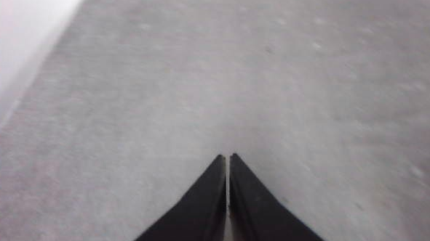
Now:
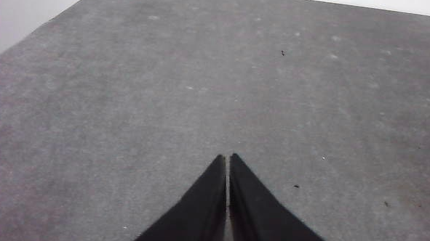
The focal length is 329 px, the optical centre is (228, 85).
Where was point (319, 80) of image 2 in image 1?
[302, 79]
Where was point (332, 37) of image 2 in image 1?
[315, 20]
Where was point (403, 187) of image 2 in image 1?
[371, 186]
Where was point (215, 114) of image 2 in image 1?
[213, 135]
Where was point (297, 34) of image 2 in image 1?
[281, 22]
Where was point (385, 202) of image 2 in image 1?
[357, 203]
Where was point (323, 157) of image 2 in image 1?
[306, 166]
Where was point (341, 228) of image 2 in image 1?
[319, 232]
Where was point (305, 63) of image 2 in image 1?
[290, 59]
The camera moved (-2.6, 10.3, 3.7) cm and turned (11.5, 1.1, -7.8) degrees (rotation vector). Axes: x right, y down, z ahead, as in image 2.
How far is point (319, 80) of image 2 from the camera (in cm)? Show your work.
Same point in image 1: (302, 79)
Lens distortion: small
Without the rotation = (302, 79) rotated by (-11.5, -1.1, 7.8) degrees = (292, 155)
Parallax in y = 155 - 80 = 75 px
Pixels from centre = 155 - 85 = 70 px
Depth = (focal length * move down - pixels from centre * move ahead) / parallax = (329 * 10.3 - 70 * 3.7) / 75 = (3388.7 - 259) / 75 = 3129.7 / 75 = 41.7 cm
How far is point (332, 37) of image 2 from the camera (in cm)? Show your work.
Same point in image 1: (315, 20)
Lens distortion: small
Without the rotation = (315, 20) rotated by (-11.5, -1.1, 7.8) degrees = (310, 98)
Parallax in y = 98 - 37 = 61 px
Pixels from centre = 98 - 85 = 13 px
Depth = (focal length * move down - pixels from centre * move ahead) / parallax = (329 * 10.3 - 13 * 3.7) / 61 = (3388.7 - 48.1) / 61 = 3340.6 / 61 = 54.8 cm
